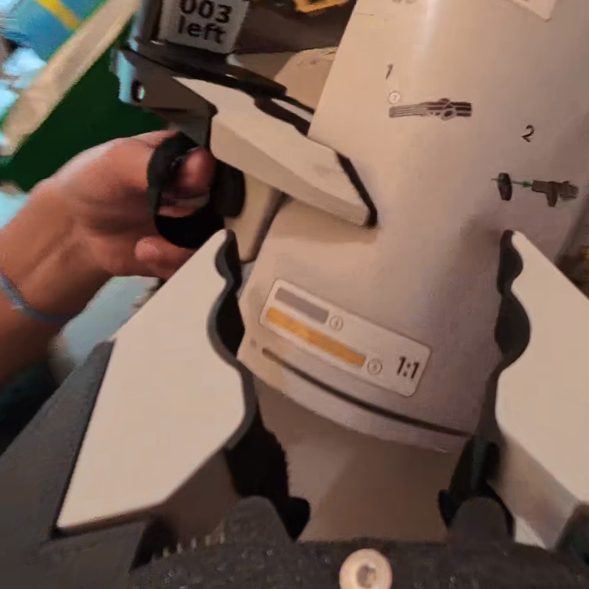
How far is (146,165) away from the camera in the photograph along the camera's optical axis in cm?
21.3

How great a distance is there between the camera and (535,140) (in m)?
0.130

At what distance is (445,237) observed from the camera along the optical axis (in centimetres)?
13.4

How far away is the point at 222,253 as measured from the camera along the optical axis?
0.123 meters

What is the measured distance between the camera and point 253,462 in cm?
7.9

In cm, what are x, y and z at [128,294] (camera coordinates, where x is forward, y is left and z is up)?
(46.0, 15.3, 0.3)

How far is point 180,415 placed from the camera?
3.11 inches

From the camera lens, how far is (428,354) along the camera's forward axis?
139 millimetres

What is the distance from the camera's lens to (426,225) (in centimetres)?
13.4

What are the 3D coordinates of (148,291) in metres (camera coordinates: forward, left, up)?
(0.439, 0.129, 0.005)

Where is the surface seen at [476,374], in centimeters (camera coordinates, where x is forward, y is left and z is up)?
(14.2, -6.3, -2.7)

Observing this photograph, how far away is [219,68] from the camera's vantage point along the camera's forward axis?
0.689 feet
